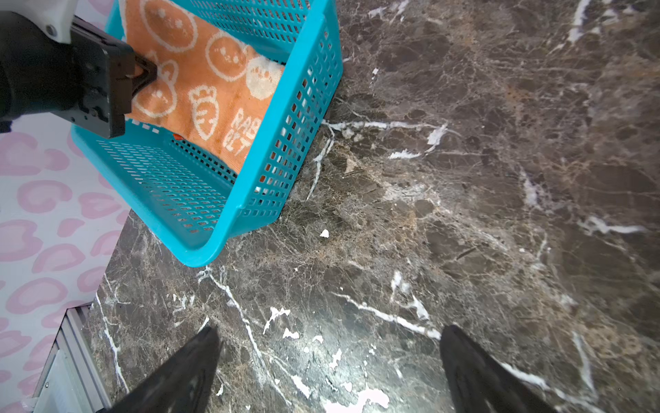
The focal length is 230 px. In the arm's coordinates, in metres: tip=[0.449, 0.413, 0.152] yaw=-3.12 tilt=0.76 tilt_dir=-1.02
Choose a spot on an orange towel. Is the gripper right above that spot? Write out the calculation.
Orange towel: at (207, 98)
Spot straight below the gripper: (390, 288)
Gap right in the image ≈ -0.193 m
Gap up in the image ≈ 0.199 m
Image right, in the arm's axes = (cos(yaw), sin(yaw)) = (cos(-3.12), sin(-3.12)) = (-1.000, -0.022)
Image up, in the arm's axes = (-sin(yaw), cos(yaw)) = (0.022, -1.000)
Move = gap right · image right + gap up · image up = -0.193 · (-1.000, -0.022) + 0.199 · (0.022, -1.000) = (0.197, -0.195) m
New position = tip + move = (0.449, 0.413) + (0.197, -0.195) = (0.646, 0.218) m
Distance to move = √(0.197² + (-0.195)²) = 0.277 m
Lined up (within 0.02 m)? 0.277 ≥ 0.02, so no
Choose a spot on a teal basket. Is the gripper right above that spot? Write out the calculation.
Teal basket: at (198, 204)
Spot straight below the gripper: (390, 288)
Gap right in the image ≈ -0.197 m
Gap up in the image ≈ 0.081 m
Image right, in the arm's axes = (cos(yaw), sin(yaw)) = (cos(-3.12), sin(-3.12)) = (-1.000, -0.022)
Image up, in the arm's axes = (-sin(yaw), cos(yaw)) = (0.022, -1.000)
Move = gap right · image right + gap up · image up = -0.197 · (-1.000, -0.022) + 0.081 · (0.022, -1.000) = (0.199, -0.077) m
New position = tip + move = (0.449, 0.413) + (0.199, -0.077) = (0.648, 0.336) m
Distance to move = √(0.199² + (-0.077)²) = 0.213 m
Lined up (within 0.02 m)? 0.213 ≥ 0.02, so no
